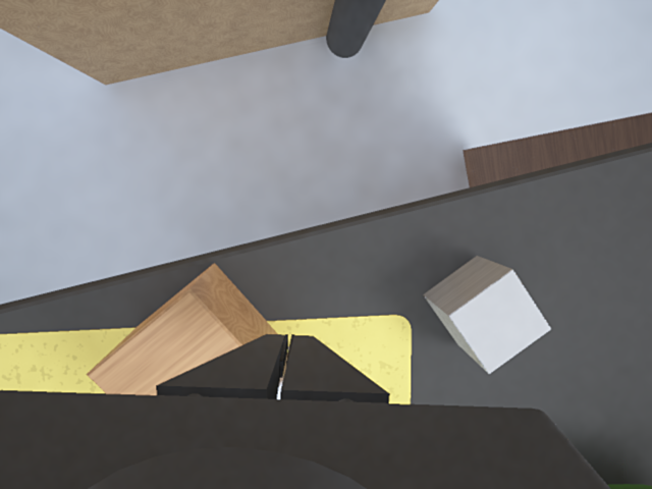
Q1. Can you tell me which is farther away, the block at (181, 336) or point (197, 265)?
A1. point (197, 265)

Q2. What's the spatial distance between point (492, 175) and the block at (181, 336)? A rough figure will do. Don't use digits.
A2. eighty-seven centimetres

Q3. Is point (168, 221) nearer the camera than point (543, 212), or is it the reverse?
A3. point (543, 212)

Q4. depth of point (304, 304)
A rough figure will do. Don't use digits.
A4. twenty-three centimetres

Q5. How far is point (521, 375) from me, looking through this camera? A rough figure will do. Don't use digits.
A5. twenty-five centimetres

